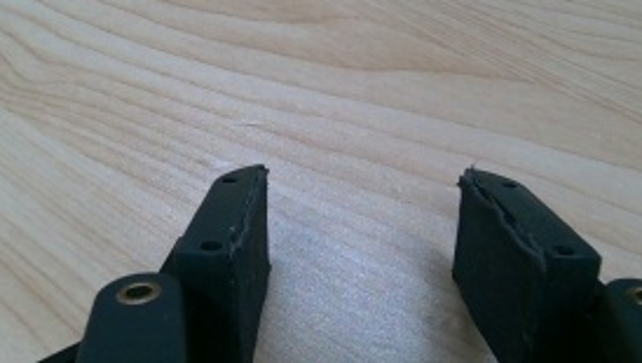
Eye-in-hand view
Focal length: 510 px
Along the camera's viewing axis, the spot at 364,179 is 0.12 meters out.
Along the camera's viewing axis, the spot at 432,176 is 0.12 meters out.
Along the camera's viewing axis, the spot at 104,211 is 0.12 meters out.
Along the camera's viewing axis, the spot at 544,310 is 0.07 meters out.
